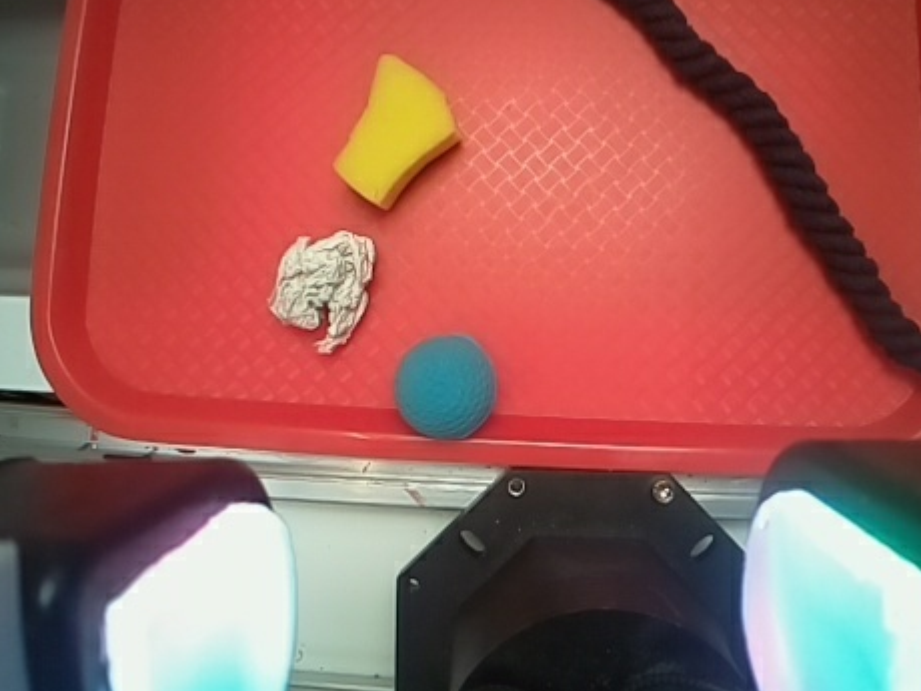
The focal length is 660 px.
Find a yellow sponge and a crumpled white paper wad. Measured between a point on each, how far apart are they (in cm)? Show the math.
Yellow sponge: pixel (395, 133), depth ≈ 27.3 cm
Crumpled white paper wad: pixel (323, 287), depth ≈ 28.3 cm
Offset across the image ≈ 7.2 cm
Depth offset = 28.3 - 27.3 = 1.0 cm
Distance = √(offset across the image² + depth offset²) = √(7.2² + 1.0²) = 7.3 cm
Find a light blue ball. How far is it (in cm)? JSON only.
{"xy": [445, 385], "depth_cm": 26.8}
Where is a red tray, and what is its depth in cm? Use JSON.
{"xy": [203, 17], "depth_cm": 31.4}
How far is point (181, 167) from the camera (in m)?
0.307
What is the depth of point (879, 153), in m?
0.291
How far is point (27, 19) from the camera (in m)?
0.346
